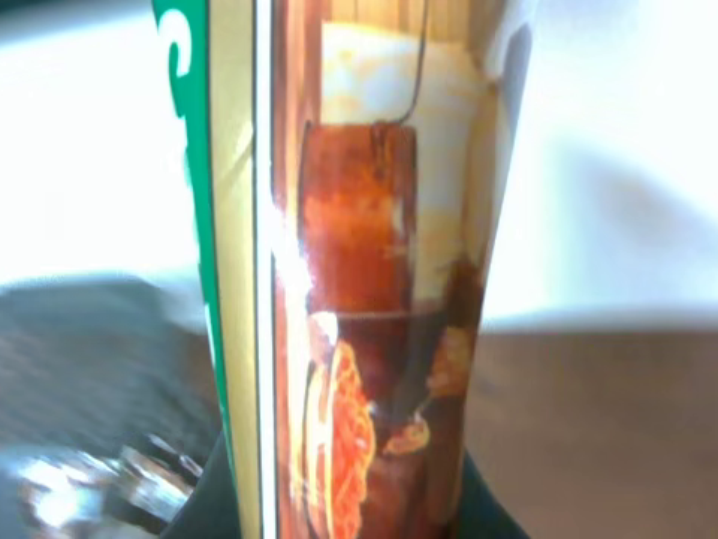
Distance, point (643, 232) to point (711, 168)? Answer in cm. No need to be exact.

approx. 8 cm

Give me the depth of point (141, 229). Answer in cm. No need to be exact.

approx. 52 cm

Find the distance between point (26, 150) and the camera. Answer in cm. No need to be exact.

approx. 46 cm

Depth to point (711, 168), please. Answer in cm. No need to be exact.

approx. 38 cm

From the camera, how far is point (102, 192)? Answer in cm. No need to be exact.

approx. 49 cm

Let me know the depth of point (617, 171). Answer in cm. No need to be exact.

approx. 39 cm

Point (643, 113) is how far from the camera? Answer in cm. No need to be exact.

approx. 35 cm

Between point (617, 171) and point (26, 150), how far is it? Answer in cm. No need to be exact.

approx. 53 cm

